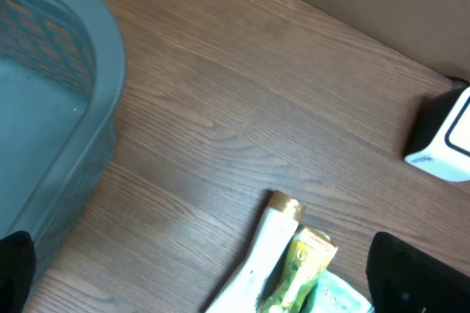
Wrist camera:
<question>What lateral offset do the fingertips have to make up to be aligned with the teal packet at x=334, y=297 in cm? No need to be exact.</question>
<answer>19 cm right.</answer>
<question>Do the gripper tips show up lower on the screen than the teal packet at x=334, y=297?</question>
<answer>No.</answer>
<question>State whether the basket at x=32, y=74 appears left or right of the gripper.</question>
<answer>Left.</answer>
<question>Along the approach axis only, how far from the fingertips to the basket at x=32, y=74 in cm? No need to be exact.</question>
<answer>36 cm.</answer>
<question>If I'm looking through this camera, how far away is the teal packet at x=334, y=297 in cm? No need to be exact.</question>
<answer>43 cm.</answer>
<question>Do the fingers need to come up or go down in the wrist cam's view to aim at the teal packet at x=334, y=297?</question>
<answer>Down.</answer>
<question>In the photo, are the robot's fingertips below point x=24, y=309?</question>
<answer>No.</answer>
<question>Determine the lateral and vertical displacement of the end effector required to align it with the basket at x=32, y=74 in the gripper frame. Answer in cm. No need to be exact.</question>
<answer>23 cm left / 4 cm down.</answer>
